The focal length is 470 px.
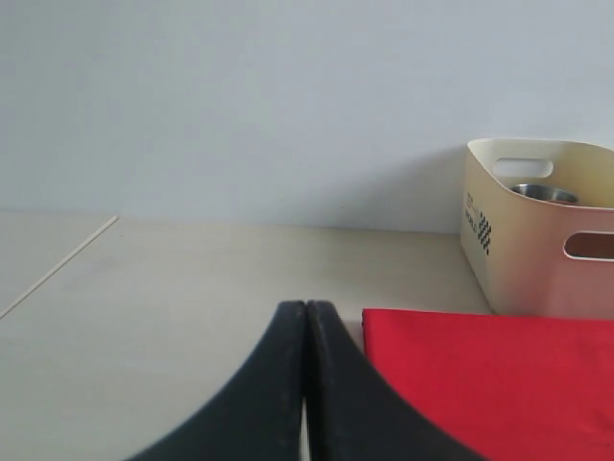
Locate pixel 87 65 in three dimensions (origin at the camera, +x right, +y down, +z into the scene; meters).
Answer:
(-0.277, -0.183, 0.608)

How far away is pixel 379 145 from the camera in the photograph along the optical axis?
623mm

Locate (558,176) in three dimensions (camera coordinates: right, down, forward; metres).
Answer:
(0.333, -0.043, 0.626)

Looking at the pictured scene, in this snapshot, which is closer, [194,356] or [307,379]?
[307,379]

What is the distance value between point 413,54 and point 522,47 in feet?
0.411

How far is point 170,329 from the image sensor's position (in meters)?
0.458

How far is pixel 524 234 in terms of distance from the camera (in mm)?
435

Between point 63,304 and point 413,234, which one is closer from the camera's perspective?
point 63,304

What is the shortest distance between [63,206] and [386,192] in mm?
471

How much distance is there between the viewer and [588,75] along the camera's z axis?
0.566 metres

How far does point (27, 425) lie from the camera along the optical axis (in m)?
0.352

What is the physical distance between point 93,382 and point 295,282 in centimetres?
22.8

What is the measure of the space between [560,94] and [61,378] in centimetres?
61.1

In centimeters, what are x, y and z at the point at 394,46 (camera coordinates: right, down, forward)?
(10.7, -19.4, 56.8)

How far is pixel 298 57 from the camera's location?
1.909ft

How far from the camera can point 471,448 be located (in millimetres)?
321

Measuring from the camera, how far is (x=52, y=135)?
0.655m

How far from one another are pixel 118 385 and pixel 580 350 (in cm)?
39.1

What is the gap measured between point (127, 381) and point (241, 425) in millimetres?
375

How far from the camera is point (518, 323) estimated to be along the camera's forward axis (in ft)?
1.455

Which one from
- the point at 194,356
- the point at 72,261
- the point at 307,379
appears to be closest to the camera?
the point at 307,379

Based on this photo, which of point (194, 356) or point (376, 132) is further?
point (376, 132)

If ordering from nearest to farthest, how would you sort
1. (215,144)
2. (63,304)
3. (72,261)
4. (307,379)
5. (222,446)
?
1. (222,446)
2. (307,379)
3. (63,304)
4. (72,261)
5. (215,144)
